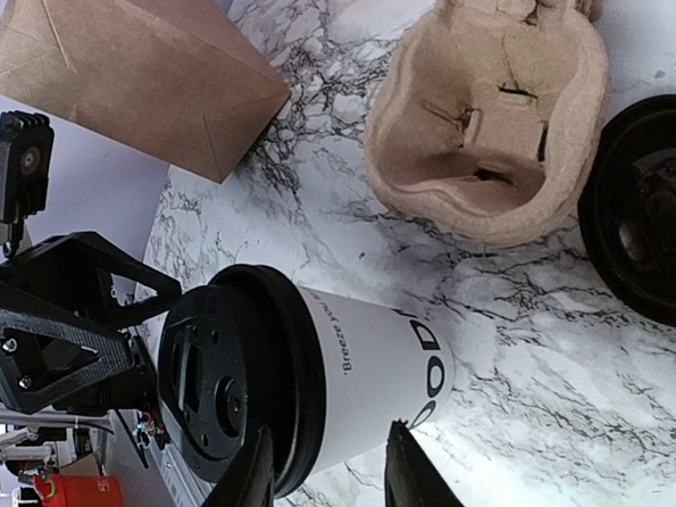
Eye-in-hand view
Next: point <590, 25> or point <487, 65>, which is closer to the camera? point <590, 25>
Can you measure point <487, 65> to point <493, 438>, in inches? Leave out the unit. 7.1
3 inches — is point <493, 438> closer than that to the camera? no
Depth estimate for point <91, 102>, please. [inches] Leave out the unit. 10.4
Pick the farther one: point <625, 35> or point <307, 417>. point <625, 35>
How far do you reckon point <590, 25> is from point <625, 35>, in inches? Leave out the unit. 2.5
